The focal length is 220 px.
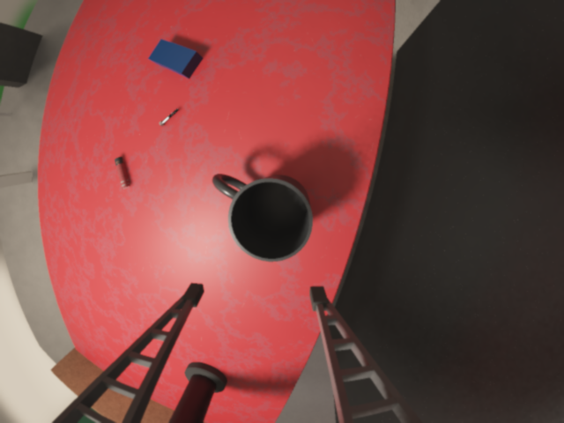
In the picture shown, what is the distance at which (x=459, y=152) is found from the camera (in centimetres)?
35.2

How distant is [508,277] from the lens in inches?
7.23

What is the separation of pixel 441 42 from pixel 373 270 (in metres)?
0.77

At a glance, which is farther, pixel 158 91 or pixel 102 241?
pixel 102 241

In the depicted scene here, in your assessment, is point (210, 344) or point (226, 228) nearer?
point (226, 228)

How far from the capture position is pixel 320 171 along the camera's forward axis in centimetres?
26.0

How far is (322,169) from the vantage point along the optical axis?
0.26 metres

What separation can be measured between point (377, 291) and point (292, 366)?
409 mm

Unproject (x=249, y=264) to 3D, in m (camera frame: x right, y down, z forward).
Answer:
(-0.043, 0.072, 0.293)

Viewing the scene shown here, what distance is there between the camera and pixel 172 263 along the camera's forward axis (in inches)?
12.06

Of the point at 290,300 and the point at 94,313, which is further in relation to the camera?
the point at 94,313

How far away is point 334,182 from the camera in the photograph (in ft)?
0.86

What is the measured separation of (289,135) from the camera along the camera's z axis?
255 mm

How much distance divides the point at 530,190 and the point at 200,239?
1.565 ft

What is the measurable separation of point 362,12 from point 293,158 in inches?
9.46

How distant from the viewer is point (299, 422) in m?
1.32

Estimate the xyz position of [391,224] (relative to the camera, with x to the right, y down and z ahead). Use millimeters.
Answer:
(349, 41, 650)
